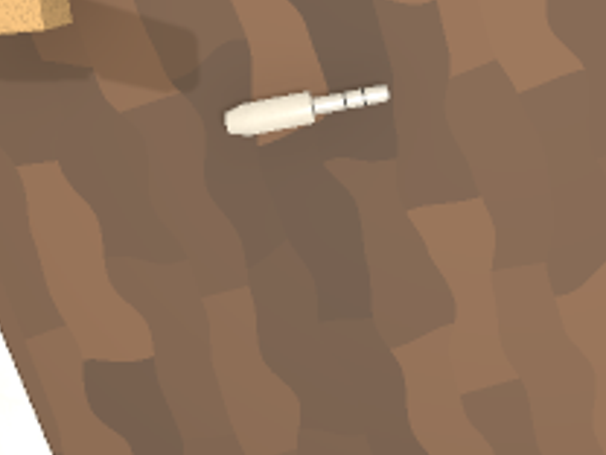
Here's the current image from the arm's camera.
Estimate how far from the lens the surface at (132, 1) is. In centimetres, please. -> 35.3 cm
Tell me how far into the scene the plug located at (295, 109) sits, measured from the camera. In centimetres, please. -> 35.1 cm
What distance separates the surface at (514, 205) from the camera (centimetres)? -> 37.2 cm
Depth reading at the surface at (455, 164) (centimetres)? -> 36.8 cm
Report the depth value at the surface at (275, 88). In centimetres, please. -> 36.1 cm
